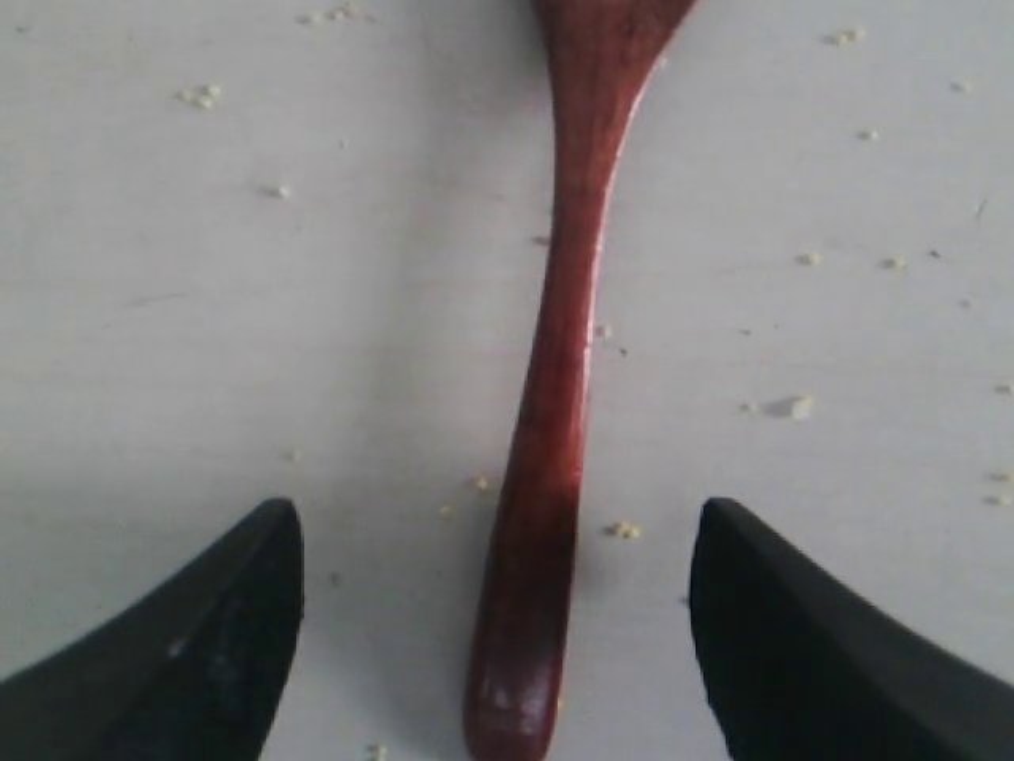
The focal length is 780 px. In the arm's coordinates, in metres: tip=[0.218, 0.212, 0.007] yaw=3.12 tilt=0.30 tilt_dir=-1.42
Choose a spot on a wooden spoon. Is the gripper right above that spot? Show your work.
Wooden spoon: pixel (604, 43)
Spot straight below the gripper: (501, 544)
Offset right in the image ≈ 0.014 m
Offset up in the image ≈ 0.078 m
Image right, in the arm's axes = (cos(yaw), sin(yaw)) = (cos(3.12), sin(3.12)) = (-1.000, 0.022)
Image up, in the arm's axes = (-sin(yaw), cos(yaw)) = (-0.022, -1.000)
Move = offset right × image right + offset up × image up = 0.014 × (-1.000, 0.022) + 0.078 × (-0.022, -1.000) = (-0.016, -0.078) m
Goal = tip + move = (0.218, 0.212) + (-0.016, -0.078) = (0.202, 0.134) m
Length of the move = √((-0.016)² + (-0.078)²) = 0.080 m
Lined up (within 0.02 m)? 0.080 ≥ 0.02, so no
